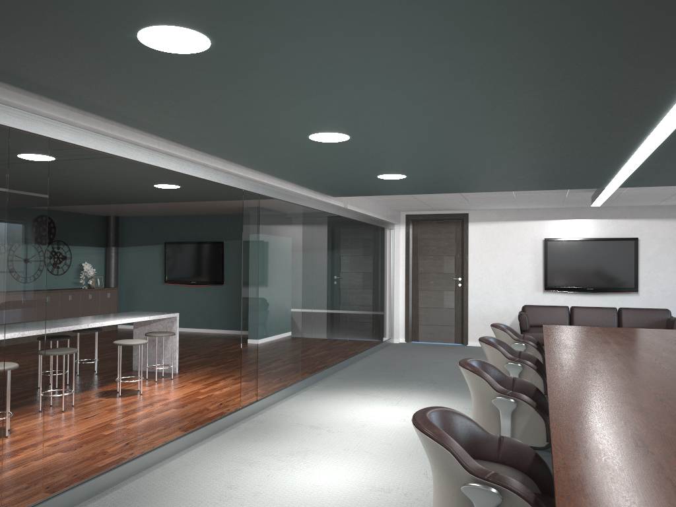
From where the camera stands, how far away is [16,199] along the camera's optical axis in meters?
2.73

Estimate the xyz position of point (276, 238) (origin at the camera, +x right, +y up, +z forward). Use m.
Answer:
(-0.57, 0.14, 5.41)

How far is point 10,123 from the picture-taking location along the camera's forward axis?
8.74 feet

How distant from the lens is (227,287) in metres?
10.9

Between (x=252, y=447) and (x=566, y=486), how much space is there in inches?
115

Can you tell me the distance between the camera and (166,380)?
6379mm

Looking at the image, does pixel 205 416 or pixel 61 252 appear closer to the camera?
pixel 205 416

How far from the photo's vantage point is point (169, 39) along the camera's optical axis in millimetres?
1989

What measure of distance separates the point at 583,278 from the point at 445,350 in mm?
2354

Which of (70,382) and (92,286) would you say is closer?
(70,382)

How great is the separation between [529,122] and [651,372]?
1.48m

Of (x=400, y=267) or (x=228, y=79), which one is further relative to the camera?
(x=400, y=267)

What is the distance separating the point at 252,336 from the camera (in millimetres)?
4980

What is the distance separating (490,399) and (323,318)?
3.82m

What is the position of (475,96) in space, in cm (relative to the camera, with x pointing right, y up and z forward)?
(63, 71, 267)

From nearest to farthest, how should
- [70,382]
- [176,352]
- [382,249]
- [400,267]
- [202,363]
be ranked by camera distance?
1. [70,382]
2. [176,352]
3. [202,363]
4. [382,249]
5. [400,267]

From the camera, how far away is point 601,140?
3.57 metres

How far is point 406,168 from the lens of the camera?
4.59m

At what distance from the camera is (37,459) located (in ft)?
9.34

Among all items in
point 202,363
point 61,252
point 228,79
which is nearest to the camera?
point 228,79

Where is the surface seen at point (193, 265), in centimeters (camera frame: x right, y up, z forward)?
(-273, -22, 1105)

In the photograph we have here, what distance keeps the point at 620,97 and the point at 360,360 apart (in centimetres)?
574

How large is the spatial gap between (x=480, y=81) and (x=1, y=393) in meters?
2.52
